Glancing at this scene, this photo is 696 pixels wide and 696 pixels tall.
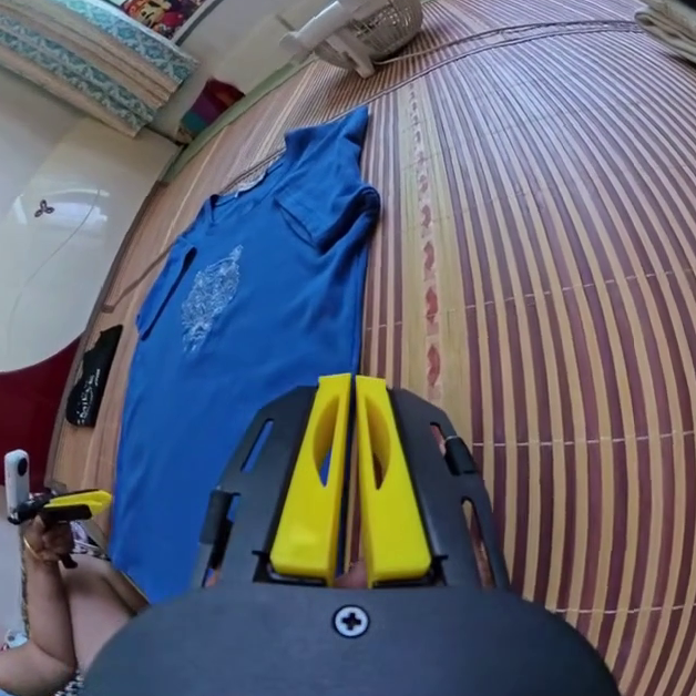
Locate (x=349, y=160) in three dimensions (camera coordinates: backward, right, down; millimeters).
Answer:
(-357, 2, -236)

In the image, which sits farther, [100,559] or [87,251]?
[87,251]

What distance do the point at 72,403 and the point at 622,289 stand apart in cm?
164.3

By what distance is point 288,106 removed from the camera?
0.782m

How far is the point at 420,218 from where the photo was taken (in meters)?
0.280

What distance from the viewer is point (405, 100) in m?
0.400

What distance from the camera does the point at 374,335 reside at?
26.5 cm

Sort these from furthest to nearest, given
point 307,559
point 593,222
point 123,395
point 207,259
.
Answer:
1. point 123,395
2. point 207,259
3. point 593,222
4. point 307,559

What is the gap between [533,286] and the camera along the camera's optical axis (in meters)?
0.191

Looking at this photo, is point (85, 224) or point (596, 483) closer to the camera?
point (596, 483)

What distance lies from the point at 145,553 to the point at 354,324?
20.77 inches

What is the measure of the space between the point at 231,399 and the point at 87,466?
2.897 ft

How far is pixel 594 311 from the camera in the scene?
159 mm

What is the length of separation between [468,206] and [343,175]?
0.169 metres

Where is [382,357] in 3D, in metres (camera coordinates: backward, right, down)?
(-0.251, 0.029, 0.007)

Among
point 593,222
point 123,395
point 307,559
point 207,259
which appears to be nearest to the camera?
point 307,559

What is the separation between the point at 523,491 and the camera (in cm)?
15.0

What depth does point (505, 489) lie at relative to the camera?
15.7 centimetres

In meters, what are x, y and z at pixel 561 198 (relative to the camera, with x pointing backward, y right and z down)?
(-0.197, 0.165, -0.120)

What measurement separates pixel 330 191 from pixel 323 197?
0.050 feet

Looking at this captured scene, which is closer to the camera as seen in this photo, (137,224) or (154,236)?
(154,236)

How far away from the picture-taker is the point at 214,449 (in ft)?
1.147

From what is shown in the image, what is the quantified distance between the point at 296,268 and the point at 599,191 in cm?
31.6
